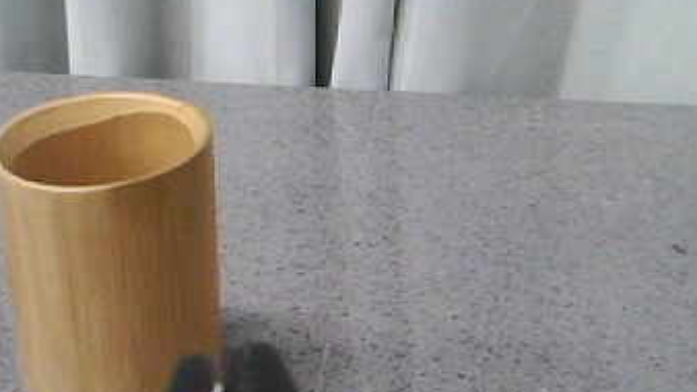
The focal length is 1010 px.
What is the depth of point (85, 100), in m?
0.397
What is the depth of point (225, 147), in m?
0.645
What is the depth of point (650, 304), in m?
0.481
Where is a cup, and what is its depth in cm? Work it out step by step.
Pixel: (91, 225)
Edges: (12, 292), (217, 281)
Span in pixels = √((217 - 12)² + (292 - 281)²) = 205 px
Actual span ≈ 7.4 cm
Depth = focal length · actual span / span in pixels = 1010 · 7.4 / 205 = 36.5 cm
